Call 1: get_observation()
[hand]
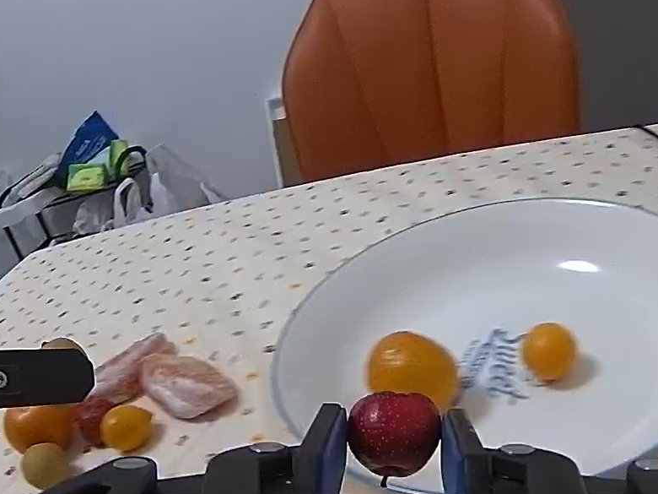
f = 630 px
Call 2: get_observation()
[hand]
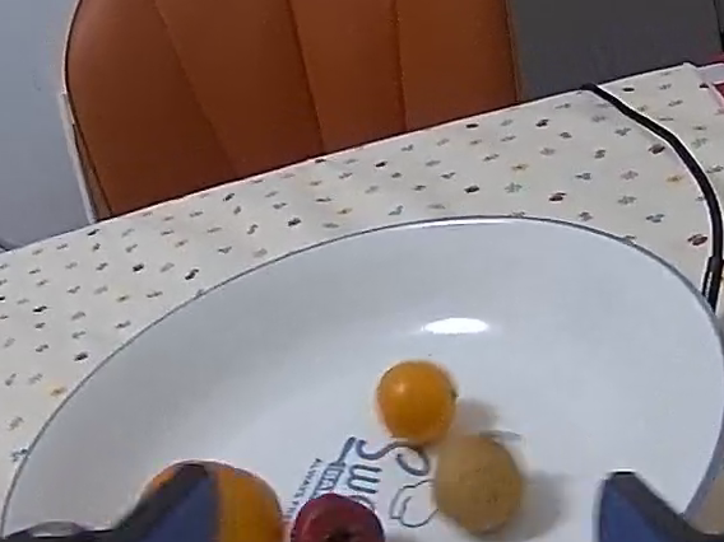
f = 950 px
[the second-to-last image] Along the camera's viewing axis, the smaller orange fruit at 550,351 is 10.3 inches out.
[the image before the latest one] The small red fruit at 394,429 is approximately 0.8 inches in width.
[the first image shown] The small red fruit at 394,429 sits 4.9 inches from the camera.
